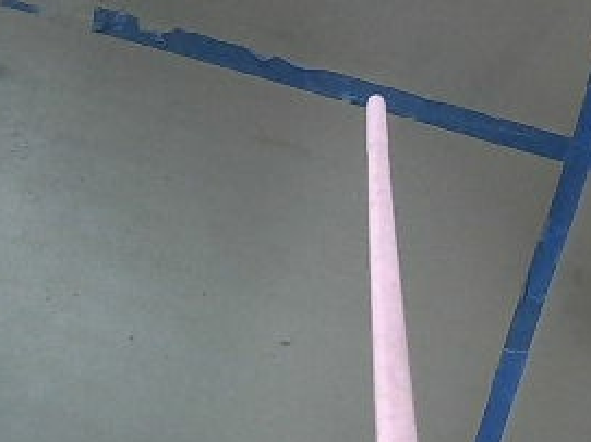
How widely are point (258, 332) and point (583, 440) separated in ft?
0.47

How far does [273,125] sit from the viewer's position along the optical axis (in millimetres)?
424

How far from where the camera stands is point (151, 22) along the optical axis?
0.43 metres

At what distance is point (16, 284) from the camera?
44.5 cm

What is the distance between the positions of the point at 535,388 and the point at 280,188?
13.5cm

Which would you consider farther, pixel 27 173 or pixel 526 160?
pixel 27 173

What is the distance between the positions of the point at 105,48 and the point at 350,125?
0.11 m

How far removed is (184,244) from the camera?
0.43 metres

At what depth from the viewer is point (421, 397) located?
1.368 feet

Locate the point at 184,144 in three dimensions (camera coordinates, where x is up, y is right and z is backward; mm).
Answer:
(32, -47, -431)

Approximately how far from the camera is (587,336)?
40.5cm

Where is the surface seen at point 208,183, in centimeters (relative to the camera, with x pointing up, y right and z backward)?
(1.5, -3.7, -43.0)

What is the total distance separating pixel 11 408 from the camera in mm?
447

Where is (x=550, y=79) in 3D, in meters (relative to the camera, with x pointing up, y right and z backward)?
(0.056, 0.102, -0.405)

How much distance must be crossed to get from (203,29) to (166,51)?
18 mm

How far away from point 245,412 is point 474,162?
0.471ft

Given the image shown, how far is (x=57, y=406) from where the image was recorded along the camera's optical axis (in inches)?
17.46

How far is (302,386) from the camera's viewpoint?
1.396 ft

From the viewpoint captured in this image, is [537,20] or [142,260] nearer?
[537,20]

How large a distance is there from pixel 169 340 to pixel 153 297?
0.02 meters
